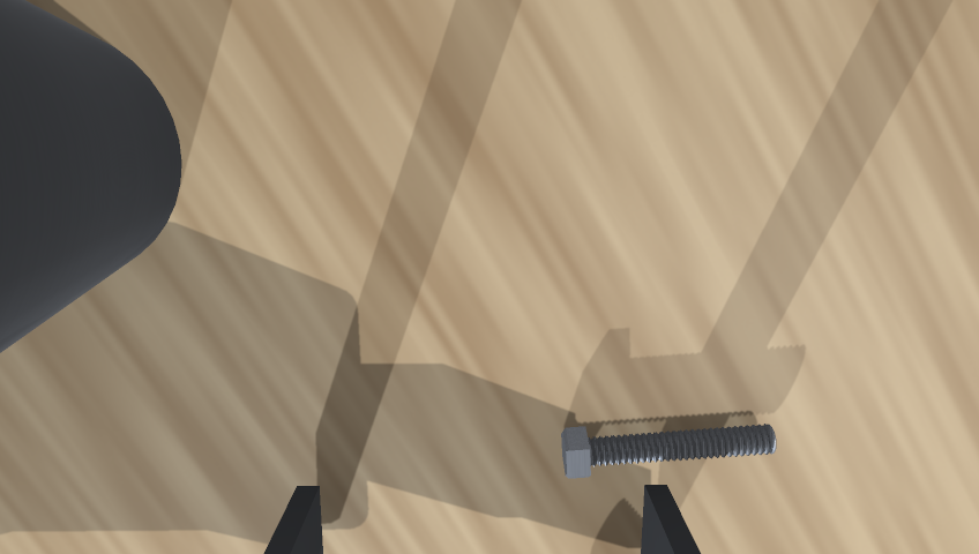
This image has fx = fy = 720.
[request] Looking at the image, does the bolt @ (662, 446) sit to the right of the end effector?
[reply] yes
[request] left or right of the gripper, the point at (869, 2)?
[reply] right
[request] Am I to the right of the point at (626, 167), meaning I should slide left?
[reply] no
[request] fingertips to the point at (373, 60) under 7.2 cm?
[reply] no
